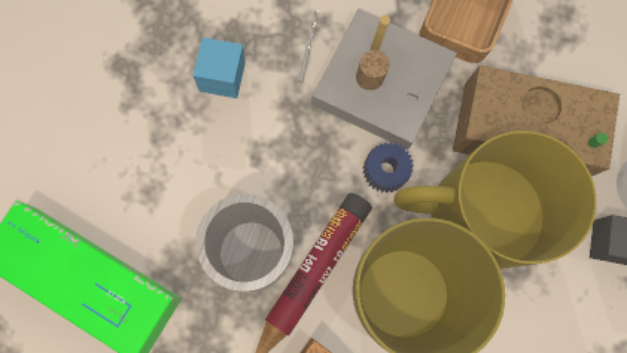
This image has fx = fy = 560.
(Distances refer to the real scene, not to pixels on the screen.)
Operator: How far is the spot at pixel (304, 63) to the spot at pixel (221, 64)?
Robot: roughly 6.2 centimetres
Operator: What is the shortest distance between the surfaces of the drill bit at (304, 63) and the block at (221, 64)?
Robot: roughly 4.0 centimetres
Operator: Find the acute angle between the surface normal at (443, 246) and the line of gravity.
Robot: roughly 80 deg
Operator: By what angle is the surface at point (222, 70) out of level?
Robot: roughly 0 deg
